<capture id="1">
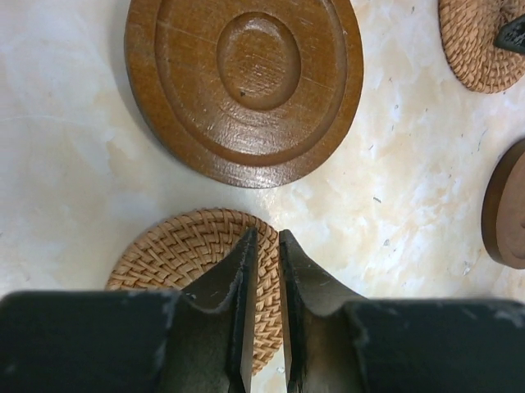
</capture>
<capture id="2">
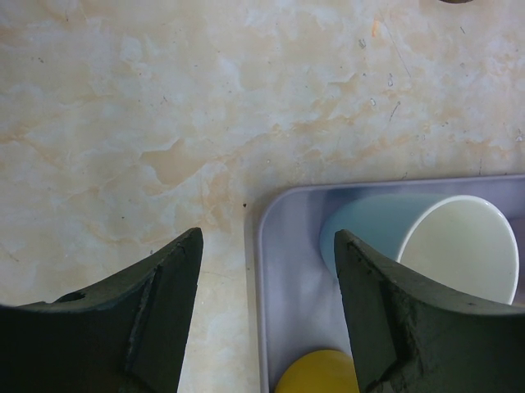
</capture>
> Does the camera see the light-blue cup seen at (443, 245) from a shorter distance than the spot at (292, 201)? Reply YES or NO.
YES
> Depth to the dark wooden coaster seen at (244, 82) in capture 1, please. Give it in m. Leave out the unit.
0.14
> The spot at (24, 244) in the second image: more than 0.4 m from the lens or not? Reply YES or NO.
NO
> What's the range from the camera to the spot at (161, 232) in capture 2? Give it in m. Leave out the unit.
0.22
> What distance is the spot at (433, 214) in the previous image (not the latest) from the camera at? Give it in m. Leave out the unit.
0.22
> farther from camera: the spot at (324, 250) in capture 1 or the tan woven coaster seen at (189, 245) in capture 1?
spot at (324, 250) in capture 1
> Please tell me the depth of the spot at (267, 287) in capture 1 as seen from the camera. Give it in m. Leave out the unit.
0.16
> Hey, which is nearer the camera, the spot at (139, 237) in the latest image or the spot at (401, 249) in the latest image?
spot at (401, 249) in the latest image
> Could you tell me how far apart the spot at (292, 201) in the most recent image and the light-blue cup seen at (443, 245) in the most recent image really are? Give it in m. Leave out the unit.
0.11
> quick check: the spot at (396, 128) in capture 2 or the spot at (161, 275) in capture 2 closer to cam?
spot at (161, 275) in capture 2
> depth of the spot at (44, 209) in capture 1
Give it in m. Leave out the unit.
0.12
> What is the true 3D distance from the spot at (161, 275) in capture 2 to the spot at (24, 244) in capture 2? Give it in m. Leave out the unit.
0.16
